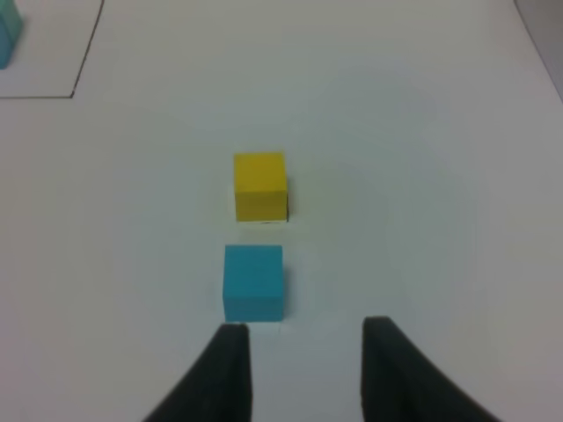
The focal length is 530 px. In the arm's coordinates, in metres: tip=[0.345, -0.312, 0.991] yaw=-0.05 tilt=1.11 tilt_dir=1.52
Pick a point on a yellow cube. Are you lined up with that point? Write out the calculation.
Yellow cube: pixel (261, 185)
Spot straight below the gripper: below the image
Error right in the image ≈ -0.009 m
Error up in the image ≈ 0.226 m
Image right, in the arm's axes = (cos(yaw), sin(yaw)) = (cos(-0.05), sin(-0.05)) = (0.999, -0.050)
Image up, in the arm's axes = (-sin(yaw), cos(yaw)) = (0.050, 0.999)
Move = error right * image right + error up * image up = -0.009 * (0.999, -0.050) + 0.226 * (0.050, 0.999) = (0.002, 0.226) m
Goal = tip + move = (0.345, -0.312) + (0.002, 0.226) = (0.347, -0.086) m
Distance to move = sqrt(0.002^2 + 0.226^2) = 0.226 m
Lined up (within 0.02 m)? 0.226 >= 0.02, so no
